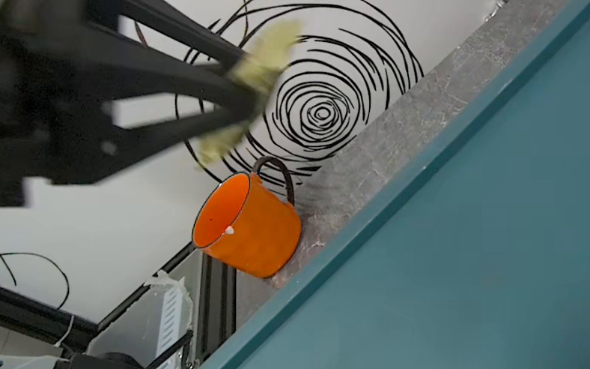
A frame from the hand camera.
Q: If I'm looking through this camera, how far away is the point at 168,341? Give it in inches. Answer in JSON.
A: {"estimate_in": 27.4}
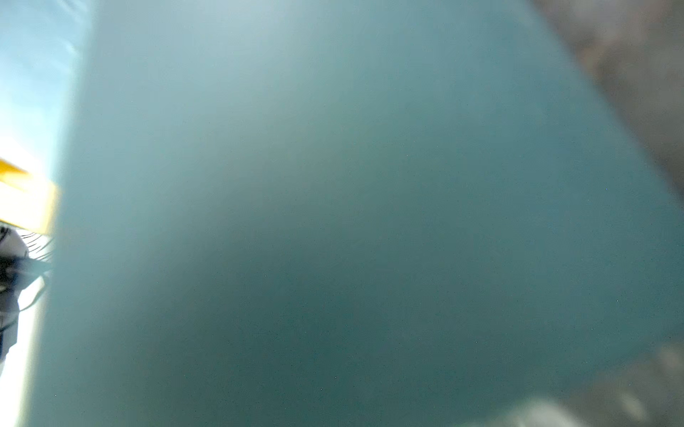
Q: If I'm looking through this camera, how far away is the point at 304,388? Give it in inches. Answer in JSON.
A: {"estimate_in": 2.6}
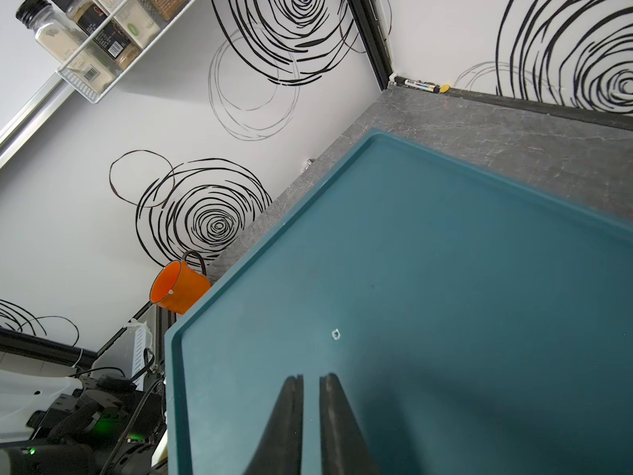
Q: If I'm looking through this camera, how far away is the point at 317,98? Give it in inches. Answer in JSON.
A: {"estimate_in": 24.6}
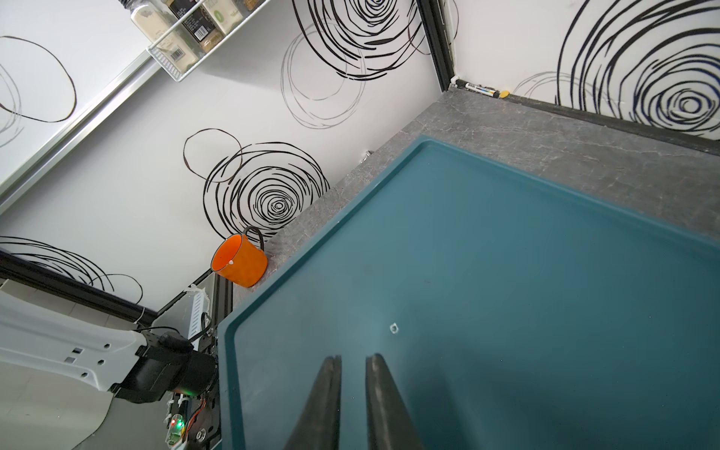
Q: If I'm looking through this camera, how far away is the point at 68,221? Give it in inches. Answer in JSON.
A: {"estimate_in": 21.1}
